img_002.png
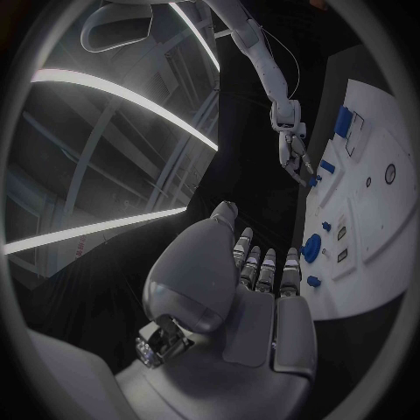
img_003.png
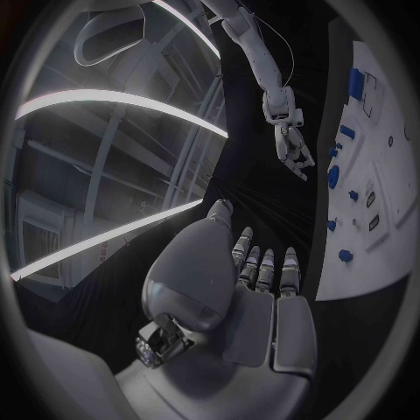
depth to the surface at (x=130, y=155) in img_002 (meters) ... 1.8
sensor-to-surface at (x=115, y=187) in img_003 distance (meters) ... 1.8
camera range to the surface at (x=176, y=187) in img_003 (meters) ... 2.5
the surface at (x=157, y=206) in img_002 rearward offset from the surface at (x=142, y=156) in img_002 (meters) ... 0.5
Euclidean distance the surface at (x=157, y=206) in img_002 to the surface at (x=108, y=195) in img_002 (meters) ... 1.1
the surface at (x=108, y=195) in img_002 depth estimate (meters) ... 1.8
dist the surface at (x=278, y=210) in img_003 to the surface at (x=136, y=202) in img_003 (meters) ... 2.5
